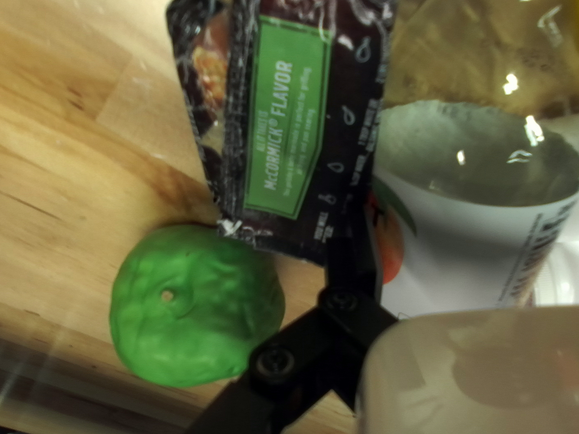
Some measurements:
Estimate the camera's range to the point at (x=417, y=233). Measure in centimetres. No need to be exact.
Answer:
13 centimetres.
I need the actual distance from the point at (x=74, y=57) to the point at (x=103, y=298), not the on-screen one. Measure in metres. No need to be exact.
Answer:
0.14 metres.
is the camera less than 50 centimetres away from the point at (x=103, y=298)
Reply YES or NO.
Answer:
YES.
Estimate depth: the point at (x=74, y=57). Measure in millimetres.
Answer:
164 millimetres.
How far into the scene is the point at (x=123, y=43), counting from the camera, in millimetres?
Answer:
160 millimetres.
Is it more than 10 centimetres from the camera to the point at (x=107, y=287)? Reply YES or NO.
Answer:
YES.
